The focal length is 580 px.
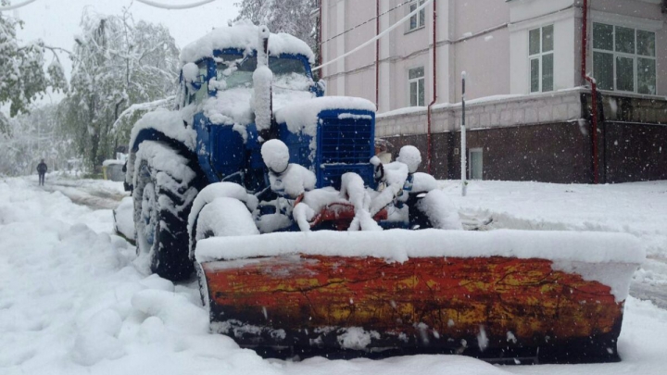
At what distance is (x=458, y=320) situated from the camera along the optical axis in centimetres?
305

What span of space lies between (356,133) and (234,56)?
162 centimetres

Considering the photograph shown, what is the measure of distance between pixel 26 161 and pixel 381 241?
67.4m

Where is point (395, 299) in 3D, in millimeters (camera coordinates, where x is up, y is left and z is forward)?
(-587, -323, 3023)

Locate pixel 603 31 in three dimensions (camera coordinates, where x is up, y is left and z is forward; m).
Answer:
(3.58, -6.21, 13.29)

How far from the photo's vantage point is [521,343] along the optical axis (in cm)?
305

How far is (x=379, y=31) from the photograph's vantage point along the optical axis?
19.4 meters

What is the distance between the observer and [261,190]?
4.66m

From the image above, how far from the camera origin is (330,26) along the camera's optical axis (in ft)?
72.5

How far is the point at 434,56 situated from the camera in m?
16.9

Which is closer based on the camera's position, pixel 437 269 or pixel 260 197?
pixel 437 269

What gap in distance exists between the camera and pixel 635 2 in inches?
540

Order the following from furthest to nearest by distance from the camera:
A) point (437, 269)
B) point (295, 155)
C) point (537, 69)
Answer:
point (537, 69) > point (295, 155) > point (437, 269)

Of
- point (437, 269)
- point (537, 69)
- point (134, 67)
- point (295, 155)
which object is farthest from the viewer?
point (134, 67)

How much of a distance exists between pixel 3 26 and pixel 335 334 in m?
13.0

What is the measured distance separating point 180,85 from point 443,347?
13.0 ft

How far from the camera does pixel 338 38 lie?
21.6 meters

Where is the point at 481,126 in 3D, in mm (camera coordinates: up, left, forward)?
(1596, -3856, 15070)

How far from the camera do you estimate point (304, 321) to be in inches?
122

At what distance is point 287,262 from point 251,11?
27475mm

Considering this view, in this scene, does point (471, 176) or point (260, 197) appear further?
point (471, 176)

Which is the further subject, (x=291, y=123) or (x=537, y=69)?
(x=537, y=69)

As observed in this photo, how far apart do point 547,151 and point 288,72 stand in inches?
369
